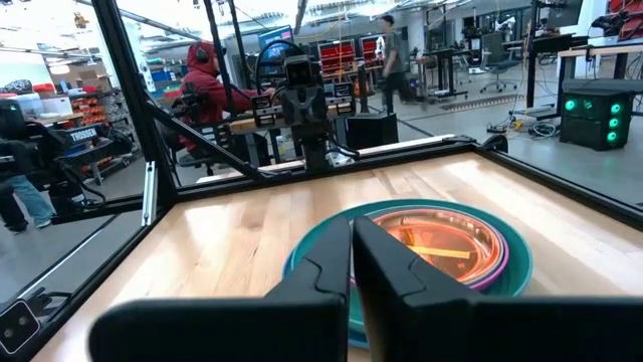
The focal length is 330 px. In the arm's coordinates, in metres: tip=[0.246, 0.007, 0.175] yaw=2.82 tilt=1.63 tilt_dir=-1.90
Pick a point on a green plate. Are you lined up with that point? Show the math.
Green plate: at (509, 285)
Going straight down, the gripper lands: below the image
Offset right in the image ≈ 0.131 m
Offset up in the image ≈ 0.141 m
Image right, in the arm's axes = (cos(yaw), sin(yaw)) = (cos(2.82), sin(2.82)) = (-0.949, 0.316)
Image up, in the arm's axes = (-sin(yaw), cos(yaw)) = (-0.316, -0.949)
Move = offset right · image right + offset up · image up = 0.131 · (-0.949, 0.316) + 0.141 · (-0.316, -0.949) = (-0.169, -0.092) m
Goal = tip + move = (0.246, 0.007) + (-0.169, -0.092) = (0.077, -0.085) m
Distance to move = √((-0.169)² + (-0.092)²) = 0.192 m
Lined up (within 0.02 m)? 0.192 ≥ 0.02, so no
